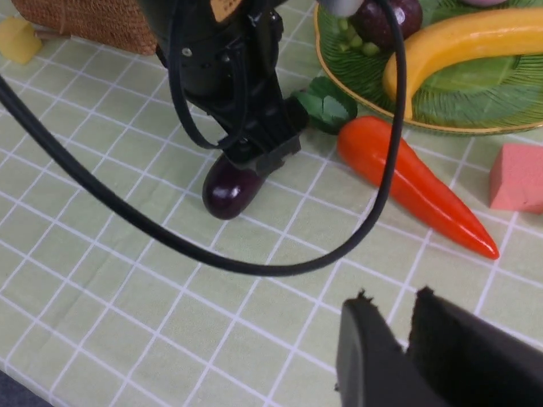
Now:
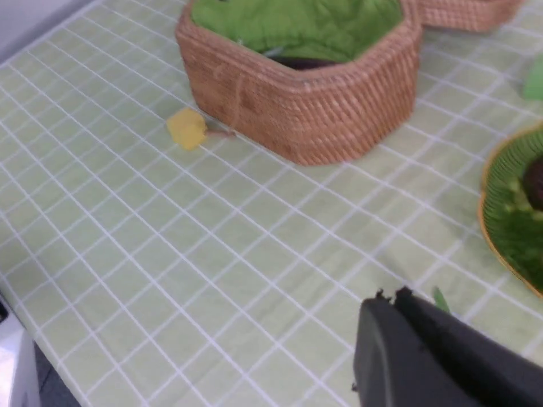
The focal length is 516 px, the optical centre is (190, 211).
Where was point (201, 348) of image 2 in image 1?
[85, 251]
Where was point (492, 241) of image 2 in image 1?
[339, 81]
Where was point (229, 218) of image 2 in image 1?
[85, 122]
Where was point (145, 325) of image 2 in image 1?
[18, 247]
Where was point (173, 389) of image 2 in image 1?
[64, 298]
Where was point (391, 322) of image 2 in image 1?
on the gripper
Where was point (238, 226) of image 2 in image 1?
[96, 127]
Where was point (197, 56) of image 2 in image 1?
out of view
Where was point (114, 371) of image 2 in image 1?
out of view
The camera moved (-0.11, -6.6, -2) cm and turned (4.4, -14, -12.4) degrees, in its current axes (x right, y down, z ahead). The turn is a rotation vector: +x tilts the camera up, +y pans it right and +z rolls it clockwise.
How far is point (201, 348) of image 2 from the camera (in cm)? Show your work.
In image 1: (85, 251)
Lens distortion: small
Without the rotation = (85, 251) rotated by (-4.4, 14, 12.4) degrees = (201, 280)
Shift in y = 280 - 348 = -68 px
Pixels from centre = 280 - 211 = 69 px
Depth = (focal length * move down - pixels from centre * move ahead) / shift = (516 * (-6.6) - 69 * (-2)) / (-68) = (-3405.6 - (-138)) / (-68) = -3267.6 / (-68) = 48.1 cm
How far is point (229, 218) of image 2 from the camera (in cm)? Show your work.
In image 1: (85, 122)
Lens distortion: small
Without the rotation = (85, 122) rotated by (-4.4, 14, 12.4) degrees = (229, 157)
Shift in y = 157 - 218 = -61 px
Pixels from centre = 157 - 211 = -54 px
Depth = (focal length * move down - pixels from centre * move ahead) / shift = (516 * (-6.6) - (-54) * (-2)) / (-61) = (-3405.6 - 108) / (-61) = -3513.6 / (-61) = 57.6 cm
